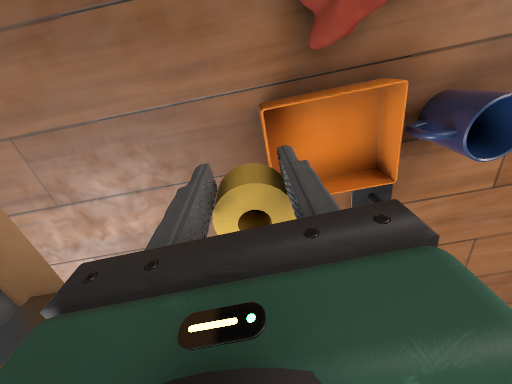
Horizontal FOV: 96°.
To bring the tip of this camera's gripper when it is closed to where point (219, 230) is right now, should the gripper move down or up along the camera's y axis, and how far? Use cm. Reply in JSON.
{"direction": "down", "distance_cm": 4.6}

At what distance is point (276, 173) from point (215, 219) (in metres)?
0.059

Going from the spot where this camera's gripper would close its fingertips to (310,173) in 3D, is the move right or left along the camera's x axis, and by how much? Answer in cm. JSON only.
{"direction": "right", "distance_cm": 3.8}

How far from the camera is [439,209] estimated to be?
432 mm

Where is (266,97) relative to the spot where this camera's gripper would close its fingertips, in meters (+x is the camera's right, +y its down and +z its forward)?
(0.023, -0.115, 0.142)

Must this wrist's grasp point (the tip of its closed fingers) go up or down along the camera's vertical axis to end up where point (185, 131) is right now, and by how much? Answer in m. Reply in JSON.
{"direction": "up", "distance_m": 0.072}

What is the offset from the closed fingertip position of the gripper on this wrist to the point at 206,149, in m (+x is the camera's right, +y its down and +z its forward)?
(-0.069, -0.048, 0.174)

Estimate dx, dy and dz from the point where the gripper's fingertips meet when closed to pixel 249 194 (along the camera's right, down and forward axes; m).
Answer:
(0.004, 0.020, -0.032)

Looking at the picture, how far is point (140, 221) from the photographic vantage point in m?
0.416

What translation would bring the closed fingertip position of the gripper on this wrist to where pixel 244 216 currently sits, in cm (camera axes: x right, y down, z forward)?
(-0.1, 3.8, 0.1)

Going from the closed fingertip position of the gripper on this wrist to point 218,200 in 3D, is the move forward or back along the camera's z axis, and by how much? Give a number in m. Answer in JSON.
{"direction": "back", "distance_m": 0.027}

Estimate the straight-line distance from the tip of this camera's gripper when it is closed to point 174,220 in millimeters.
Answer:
85

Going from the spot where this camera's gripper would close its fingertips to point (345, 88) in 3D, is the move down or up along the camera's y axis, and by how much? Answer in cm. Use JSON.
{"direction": "up", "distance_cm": 11.5}

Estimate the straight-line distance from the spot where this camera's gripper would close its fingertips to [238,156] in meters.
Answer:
0.186

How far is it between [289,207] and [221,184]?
56 mm

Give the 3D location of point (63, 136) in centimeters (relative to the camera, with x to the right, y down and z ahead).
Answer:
(-28.4, -8.2, 34.0)

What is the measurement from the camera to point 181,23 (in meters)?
0.283

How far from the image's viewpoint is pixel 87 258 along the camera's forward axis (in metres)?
0.451

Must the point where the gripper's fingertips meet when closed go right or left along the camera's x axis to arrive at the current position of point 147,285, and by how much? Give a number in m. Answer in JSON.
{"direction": "left", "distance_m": 0.023}

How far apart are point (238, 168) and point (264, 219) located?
0.147 ft
